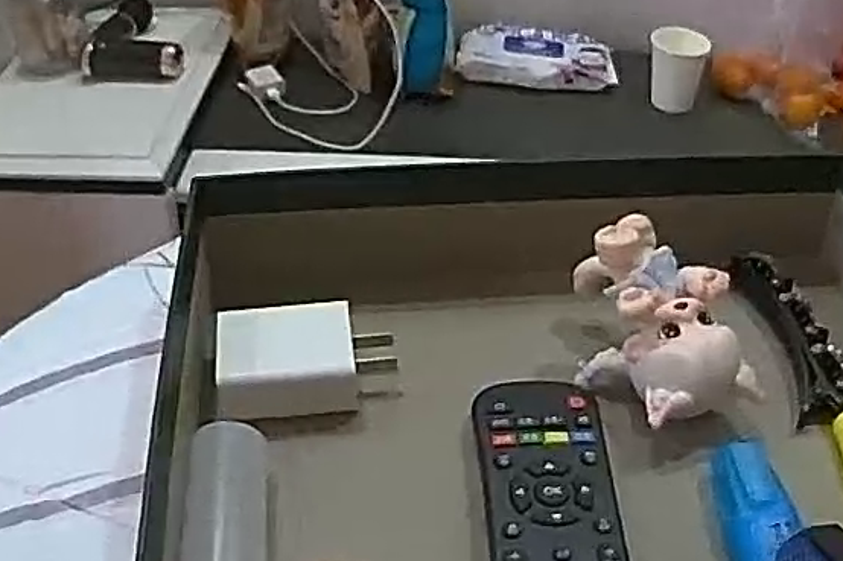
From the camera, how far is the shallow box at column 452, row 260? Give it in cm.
37.8cm
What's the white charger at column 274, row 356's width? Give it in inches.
1.6in
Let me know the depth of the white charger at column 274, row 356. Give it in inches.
12.9in
